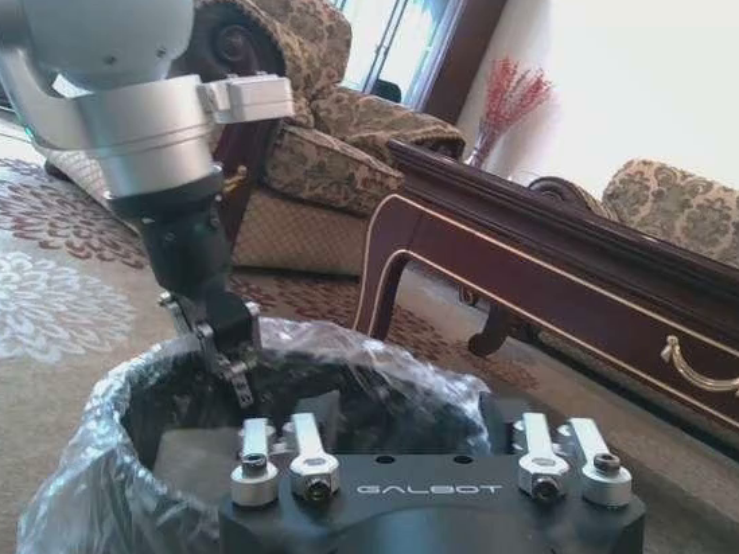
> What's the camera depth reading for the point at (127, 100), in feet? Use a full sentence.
From the lens, the point at (127, 100) is about 1 ft away.
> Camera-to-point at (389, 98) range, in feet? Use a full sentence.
Judging by eye, the point at (389, 98) is 11 ft from the camera.
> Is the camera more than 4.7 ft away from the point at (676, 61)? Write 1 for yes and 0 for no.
1
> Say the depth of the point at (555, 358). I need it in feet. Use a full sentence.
The point at (555, 358) sits 7 ft from the camera.
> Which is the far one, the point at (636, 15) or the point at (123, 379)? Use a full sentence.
When the point at (636, 15) and the point at (123, 379) are compared by camera distance, the farther is the point at (636, 15).
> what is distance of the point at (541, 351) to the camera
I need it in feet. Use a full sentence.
The photo places the point at (541, 351) at a depth of 7 ft.
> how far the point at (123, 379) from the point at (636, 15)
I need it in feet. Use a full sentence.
distance from the point at (123, 379) to the point at (636, 15) is roughly 11 ft
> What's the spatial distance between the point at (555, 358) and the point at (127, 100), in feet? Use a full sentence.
Taking depth into account, the point at (555, 358) and the point at (127, 100) are 7 ft apart.
